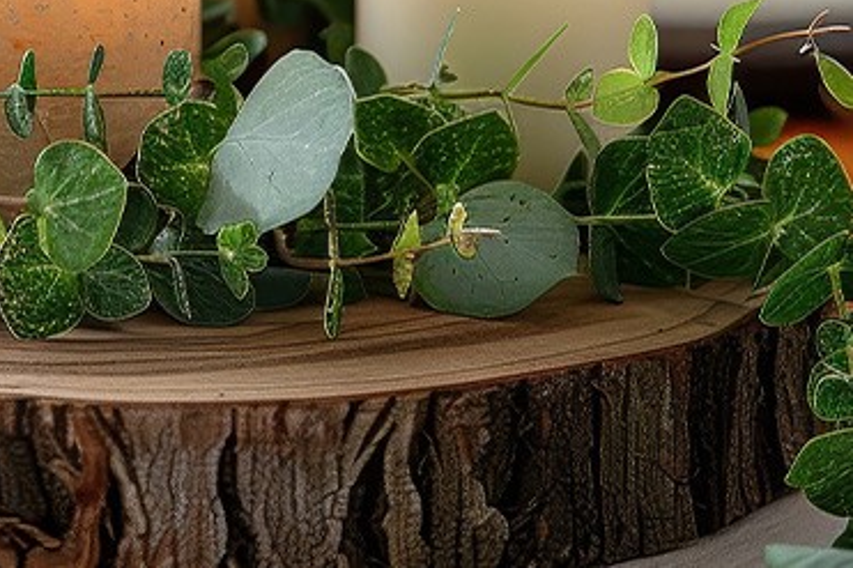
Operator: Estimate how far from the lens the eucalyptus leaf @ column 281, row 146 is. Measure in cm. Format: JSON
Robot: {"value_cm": 64.6}
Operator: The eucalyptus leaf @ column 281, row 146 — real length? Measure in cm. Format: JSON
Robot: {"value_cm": 3.7}
